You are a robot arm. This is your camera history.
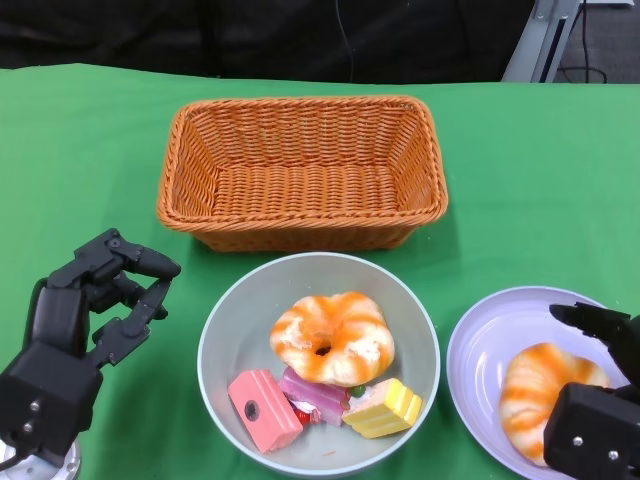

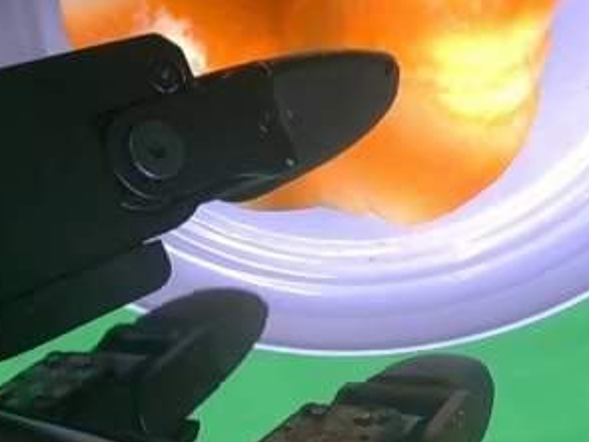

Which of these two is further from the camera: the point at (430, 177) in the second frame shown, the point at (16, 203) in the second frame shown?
The point at (430, 177) in the second frame shown is further.
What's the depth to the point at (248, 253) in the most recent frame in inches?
9.6 inches.
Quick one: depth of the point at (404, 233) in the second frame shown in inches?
9.4 inches from the camera.
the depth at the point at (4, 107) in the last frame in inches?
Roughly 4.0 inches from the viewpoint.
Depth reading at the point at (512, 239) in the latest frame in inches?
9.4 inches from the camera.
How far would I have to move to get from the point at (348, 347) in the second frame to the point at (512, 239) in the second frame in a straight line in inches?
My estimate is 2.5 inches.
